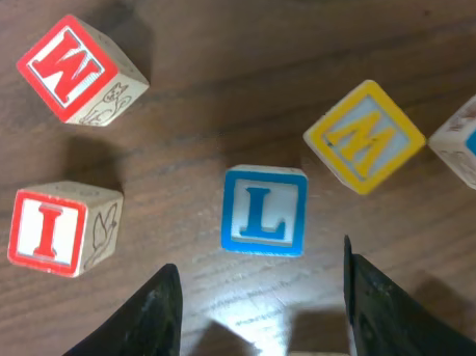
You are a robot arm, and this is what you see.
Input: In a horizontally flipped print of this photo, which half, left or right, should you tell a friend to check for the block at (75, 66)?
Output: right
Input: Scanning the image from left to right, is the block at (75, 66) passed before the blue-faced cube at (264, 189)?
Output: yes
